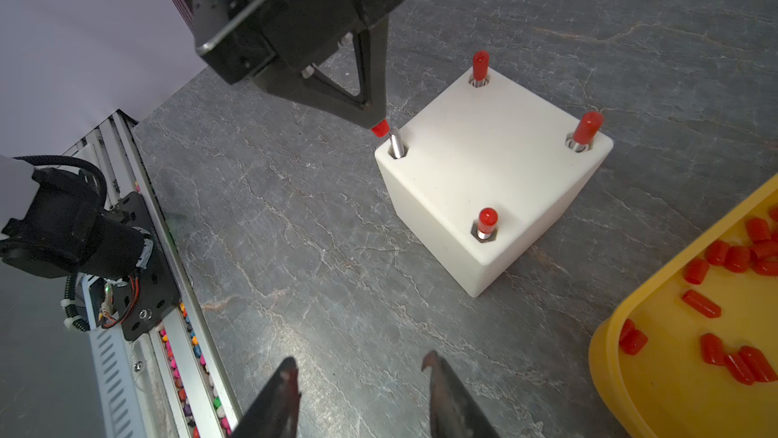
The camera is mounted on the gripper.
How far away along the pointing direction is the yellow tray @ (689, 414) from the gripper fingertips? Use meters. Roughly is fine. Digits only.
0.06

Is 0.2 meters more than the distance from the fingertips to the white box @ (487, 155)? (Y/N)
Y

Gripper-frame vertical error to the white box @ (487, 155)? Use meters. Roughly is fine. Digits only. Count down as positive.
-0.03

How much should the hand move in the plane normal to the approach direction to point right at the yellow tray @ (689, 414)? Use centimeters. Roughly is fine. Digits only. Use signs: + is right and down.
+22, +12

